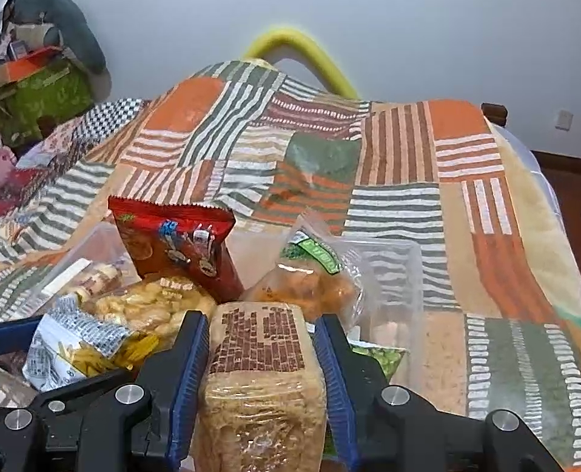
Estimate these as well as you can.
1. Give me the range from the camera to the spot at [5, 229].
0.61 m.
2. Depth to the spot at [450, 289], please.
0.32 m.
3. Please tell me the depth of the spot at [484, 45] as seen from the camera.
1.20 m.
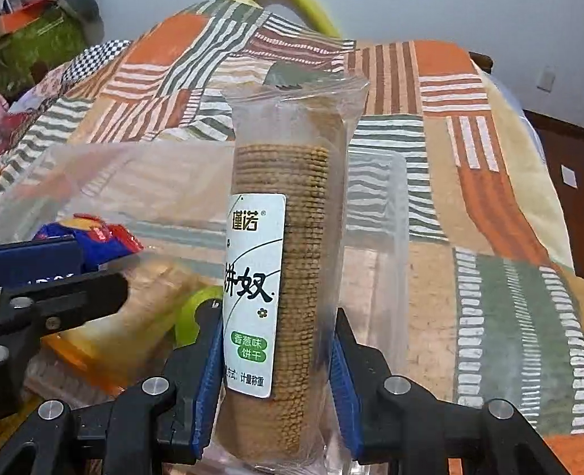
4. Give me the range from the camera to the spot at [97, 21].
1.28 m.
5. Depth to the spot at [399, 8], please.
1.14 m.
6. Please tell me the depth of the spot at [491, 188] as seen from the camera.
0.32 m.
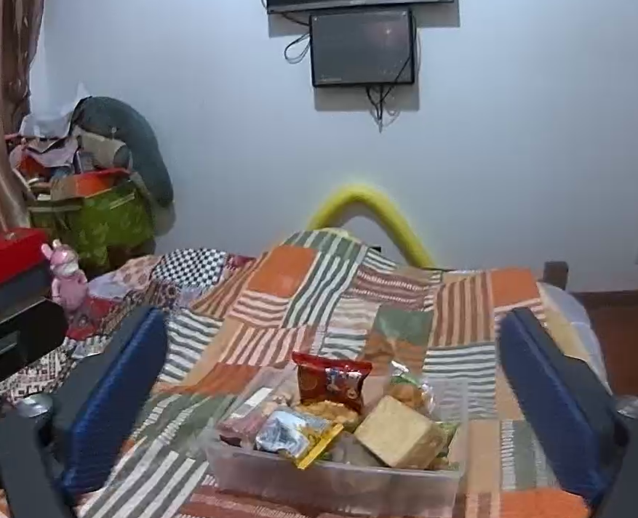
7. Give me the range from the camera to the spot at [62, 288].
1.16 m.
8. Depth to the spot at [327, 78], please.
1.58 m.
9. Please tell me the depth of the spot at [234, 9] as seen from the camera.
1.62 m.
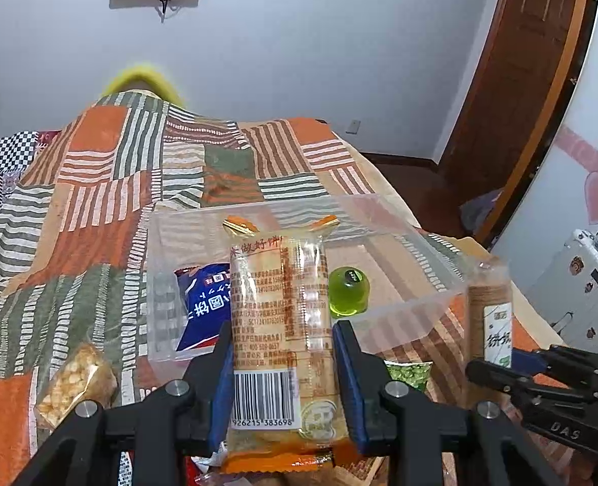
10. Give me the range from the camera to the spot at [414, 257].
0.37 m.
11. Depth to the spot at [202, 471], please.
0.15 m.
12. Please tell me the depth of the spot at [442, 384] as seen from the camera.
0.24 m.
